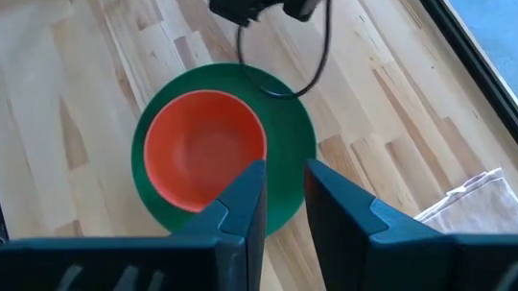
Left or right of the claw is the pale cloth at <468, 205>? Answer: right
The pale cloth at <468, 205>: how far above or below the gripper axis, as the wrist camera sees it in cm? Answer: 21.0 down
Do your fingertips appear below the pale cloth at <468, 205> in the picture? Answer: no
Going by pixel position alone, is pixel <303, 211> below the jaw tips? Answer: yes
